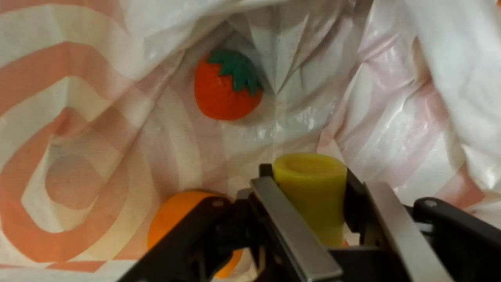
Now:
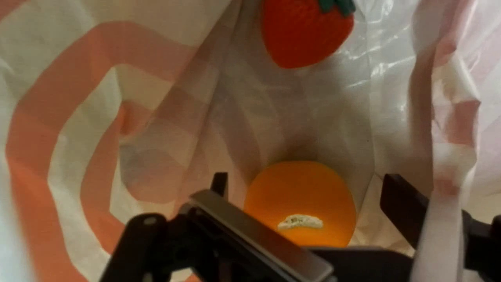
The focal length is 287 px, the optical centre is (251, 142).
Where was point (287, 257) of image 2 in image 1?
on the gripper
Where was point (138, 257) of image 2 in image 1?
on the gripper
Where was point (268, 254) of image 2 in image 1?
on the gripper
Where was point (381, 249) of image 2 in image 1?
on the gripper
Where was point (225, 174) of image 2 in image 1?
on the gripper
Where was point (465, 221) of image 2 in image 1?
on the gripper
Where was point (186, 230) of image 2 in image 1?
on the gripper
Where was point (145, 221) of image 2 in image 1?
on the gripper
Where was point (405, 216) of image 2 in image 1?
on the gripper
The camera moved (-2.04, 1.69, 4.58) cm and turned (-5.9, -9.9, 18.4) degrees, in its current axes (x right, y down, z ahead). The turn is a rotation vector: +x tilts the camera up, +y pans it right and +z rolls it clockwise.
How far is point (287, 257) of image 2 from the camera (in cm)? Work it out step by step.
In image 1: it moves with the camera, so can't triangulate
Depth ≈ 8.0 cm
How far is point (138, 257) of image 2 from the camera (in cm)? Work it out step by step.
In image 1: it moves with the camera, so can't triangulate
Depth ≈ 8.4 cm
